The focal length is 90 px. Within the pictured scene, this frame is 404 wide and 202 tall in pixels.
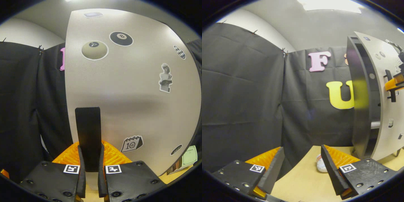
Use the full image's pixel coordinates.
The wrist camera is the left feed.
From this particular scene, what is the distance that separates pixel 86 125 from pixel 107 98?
5.5cm

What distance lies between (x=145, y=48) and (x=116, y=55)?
0.203ft

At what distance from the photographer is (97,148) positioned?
106 mm

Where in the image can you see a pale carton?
(188, 158)

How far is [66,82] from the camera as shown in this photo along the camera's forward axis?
0.14m

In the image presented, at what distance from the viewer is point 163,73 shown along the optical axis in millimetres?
120

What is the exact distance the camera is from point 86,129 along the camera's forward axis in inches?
4.15

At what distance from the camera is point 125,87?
0.13 meters

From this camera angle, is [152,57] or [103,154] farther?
[152,57]

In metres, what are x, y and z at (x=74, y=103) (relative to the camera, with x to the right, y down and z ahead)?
(-0.042, 0.004, 0.137)

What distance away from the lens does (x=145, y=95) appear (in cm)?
13.0

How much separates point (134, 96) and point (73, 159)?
5.05 inches

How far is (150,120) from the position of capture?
0.13 m

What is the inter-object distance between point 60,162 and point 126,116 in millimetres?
117

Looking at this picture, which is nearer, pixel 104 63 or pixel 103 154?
pixel 103 154

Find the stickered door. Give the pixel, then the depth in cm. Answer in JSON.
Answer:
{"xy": [136, 98], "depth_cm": 13.1}

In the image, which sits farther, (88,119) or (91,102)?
(91,102)

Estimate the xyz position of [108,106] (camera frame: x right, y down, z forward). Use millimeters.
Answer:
(12, 10, 134)

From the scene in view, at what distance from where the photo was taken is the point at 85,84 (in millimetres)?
134
